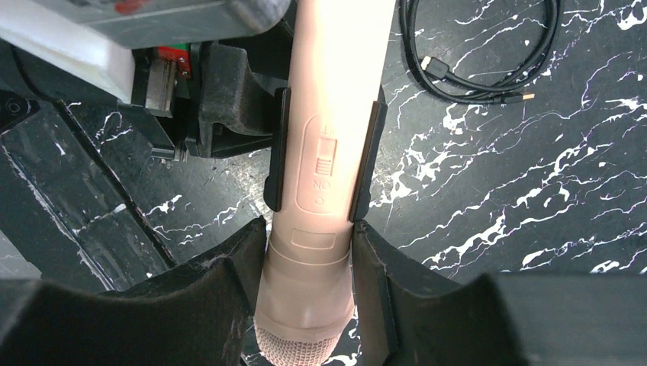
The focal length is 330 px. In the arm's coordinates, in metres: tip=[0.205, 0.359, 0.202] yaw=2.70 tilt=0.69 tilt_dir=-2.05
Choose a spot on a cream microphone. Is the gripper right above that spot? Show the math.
Cream microphone: pixel (306, 304)
Spot straight below the gripper: (306, 225)
Offset right in the picture ≈ -0.001 m
Offset up in the picture ≈ -0.027 m
Picture right, in the arm's axes = (cos(yaw), sin(yaw)) = (cos(2.70), sin(2.70)) = (-0.904, 0.427)
Picture up, in the arm's axes = (-sin(yaw), cos(yaw)) = (-0.427, -0.904)
Move = offset right × picture right + offset up × picture up = -0.001 × (-0.904, 0.427) + (-0.027) × (-0.427, -0.904) = (0.012, 0.024) m
Target = tip + move = (0.205, 0.359) + (0.012, 0.024) = (0.217, 0.383) m
Length of the move = √(0.012² + 0.024²) = 0.027 m
Lined up (within 0.02 m)? 0.027 ≥ 0.02, so no
